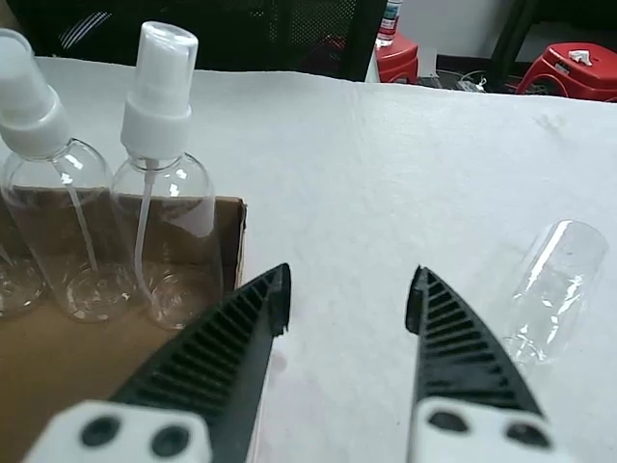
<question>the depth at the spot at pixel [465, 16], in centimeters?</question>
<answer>Approximately 134.8 centimeters.</answer>
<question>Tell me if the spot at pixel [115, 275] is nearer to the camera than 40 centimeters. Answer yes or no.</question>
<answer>yes</answer>
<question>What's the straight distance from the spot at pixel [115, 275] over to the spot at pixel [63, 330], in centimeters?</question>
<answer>Roughly 3.7 centimeters in a straight line.</answer>
